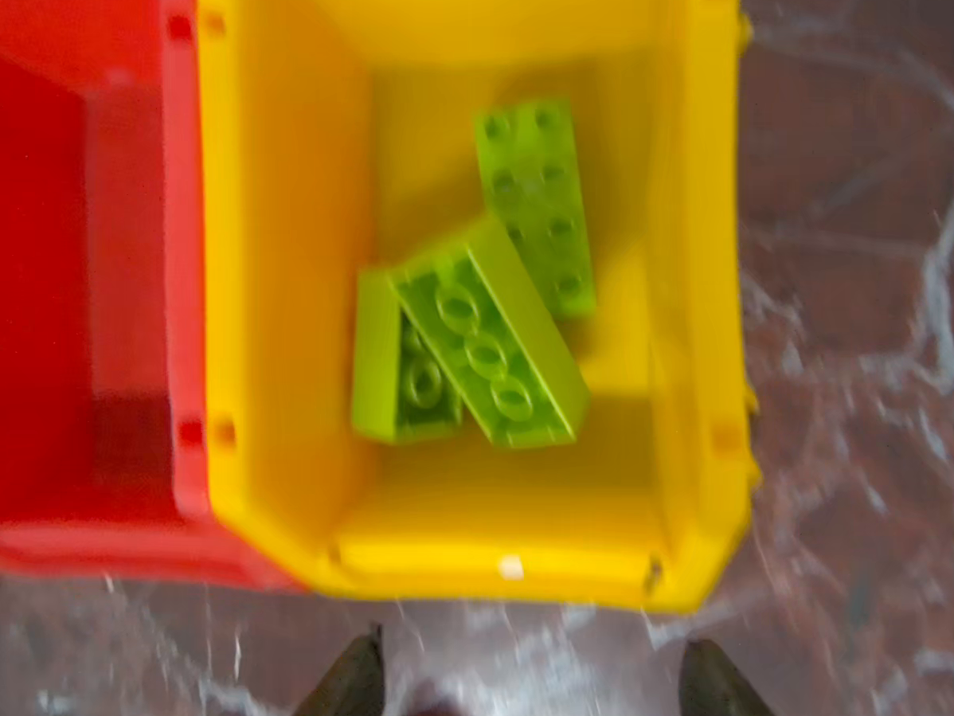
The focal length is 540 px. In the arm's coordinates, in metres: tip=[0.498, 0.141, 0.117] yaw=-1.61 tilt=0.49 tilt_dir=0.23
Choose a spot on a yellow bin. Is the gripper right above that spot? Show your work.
Yellow bin: pixel (276, 205)
Going straight down, the gripper lands at: (556, 548)
Error right in the picture ≈ -0.068 m
Error up in the picture ≈ 0.085 m
Picture right, in the arm's axes = (cos(yaw), sin(yaw)) = (cos(-1.61), sin(-1.61)) = (-0.039, -0.999)
Picture up, in the arm's axes = (-sin(yaw), cos(yaw)) = (0.999, -0.039)
Move = error right · picture right + error up · picture up = -0.068 · (-0.039, -0.999) + 0.085 · (0.999, -0.039) = (0.088, 0.065) m
New position = tip + move = (0.498, 0.141) + (0.088, 0.065) = (0.586, 0.206) m
Distance to move = √(0.088² + 0.065²) = 0.109 m
Lined up (within 0.02 m)? 0.109 ≥ 0.02, so no
